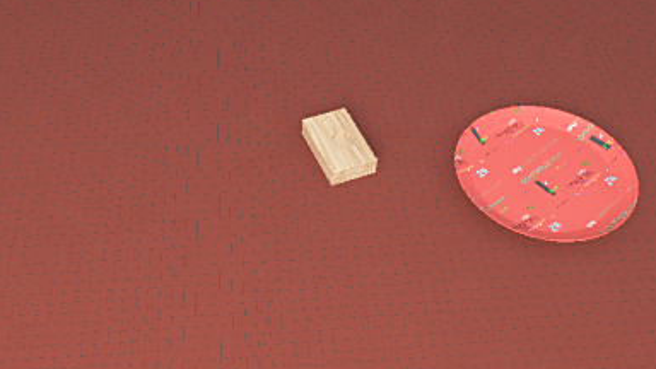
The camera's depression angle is 50°.
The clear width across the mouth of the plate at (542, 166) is 137 millimeters.
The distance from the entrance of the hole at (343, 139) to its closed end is 5 millimeters.
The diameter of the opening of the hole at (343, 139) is 19 millimeters.
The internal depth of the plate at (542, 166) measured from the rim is 8 millimeters.
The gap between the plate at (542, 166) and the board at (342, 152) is 61 millimeters.
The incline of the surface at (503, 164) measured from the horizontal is 0°.
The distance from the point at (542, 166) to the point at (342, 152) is 159 millimeters.
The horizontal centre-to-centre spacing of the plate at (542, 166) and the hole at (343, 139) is 157 millimeters.
